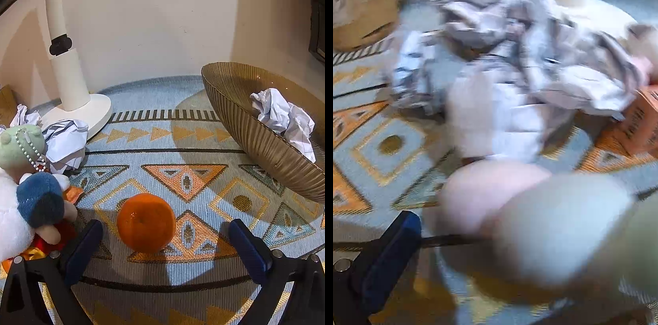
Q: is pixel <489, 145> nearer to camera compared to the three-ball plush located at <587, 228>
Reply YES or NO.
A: NO.
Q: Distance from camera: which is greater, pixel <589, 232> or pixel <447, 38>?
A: Pixel <447, 38> is more distant.
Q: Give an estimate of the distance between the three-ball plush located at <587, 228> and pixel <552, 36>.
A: Straight line: 4.8 inches.
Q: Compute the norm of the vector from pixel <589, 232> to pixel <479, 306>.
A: Roughly 2.7 inches in a straight line.
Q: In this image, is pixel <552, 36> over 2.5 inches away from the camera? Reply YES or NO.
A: YES.
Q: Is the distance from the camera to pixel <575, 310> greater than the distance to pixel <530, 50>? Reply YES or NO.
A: NO.
